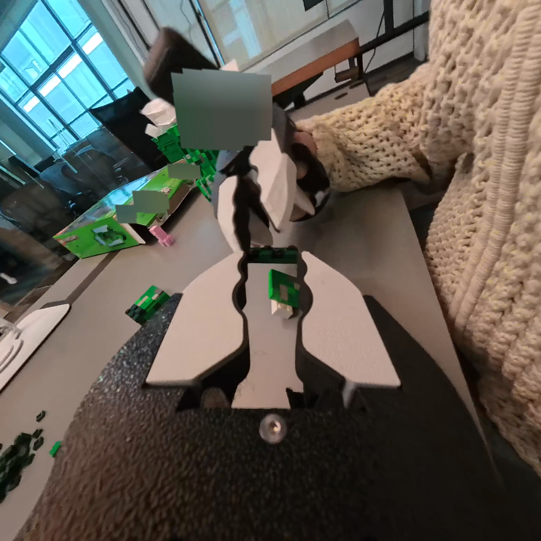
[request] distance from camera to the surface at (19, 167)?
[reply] 3932mm
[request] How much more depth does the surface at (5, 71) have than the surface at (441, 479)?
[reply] 3582mm
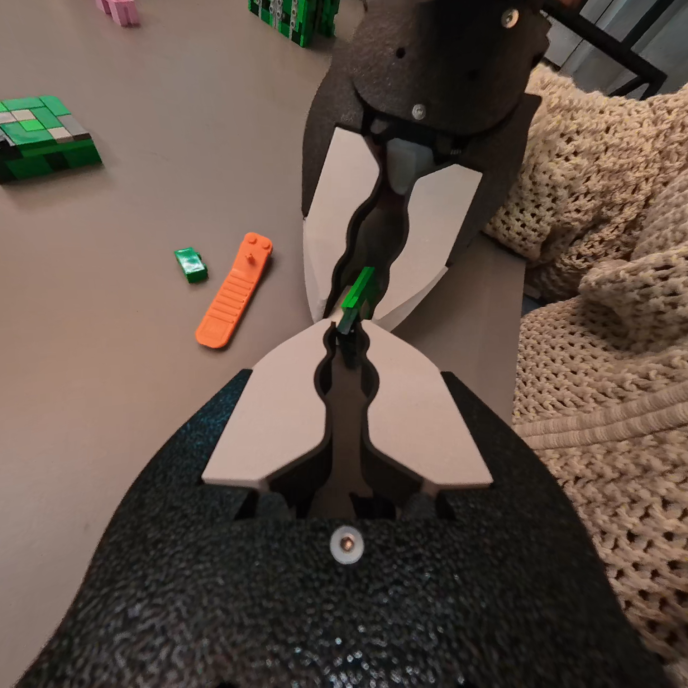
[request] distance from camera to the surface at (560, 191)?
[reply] 212mm
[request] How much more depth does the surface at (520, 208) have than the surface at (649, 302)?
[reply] 86mm
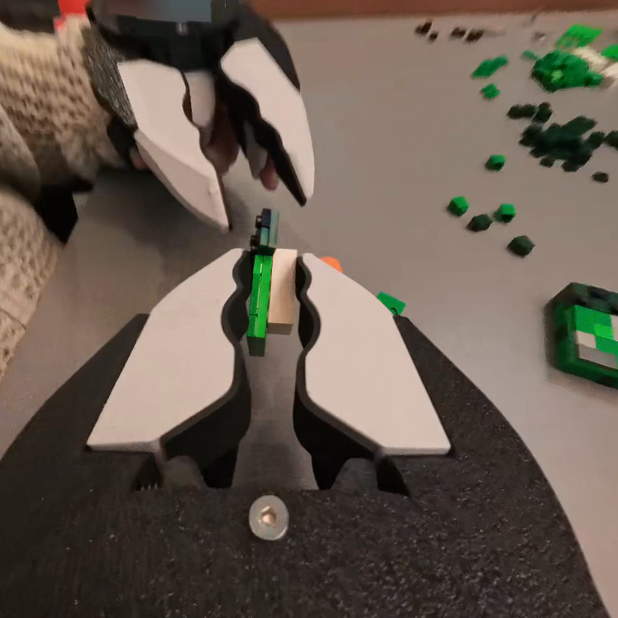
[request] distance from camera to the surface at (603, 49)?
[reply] 401mm
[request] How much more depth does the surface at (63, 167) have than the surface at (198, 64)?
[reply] 79mm
